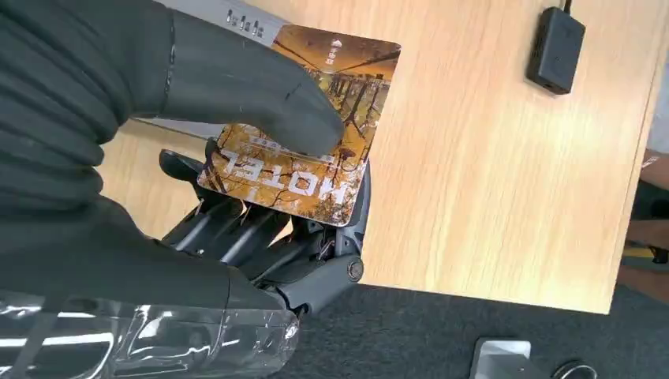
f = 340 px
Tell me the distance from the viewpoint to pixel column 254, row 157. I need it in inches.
about 4.8 inches
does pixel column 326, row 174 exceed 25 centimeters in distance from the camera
no
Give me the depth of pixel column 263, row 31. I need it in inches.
about 8.7 inches
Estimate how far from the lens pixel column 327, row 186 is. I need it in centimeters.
about 11.6 centimeters
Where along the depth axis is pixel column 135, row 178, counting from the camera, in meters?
about 0.204 meters
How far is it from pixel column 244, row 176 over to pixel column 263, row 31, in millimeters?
about 141 millimeters
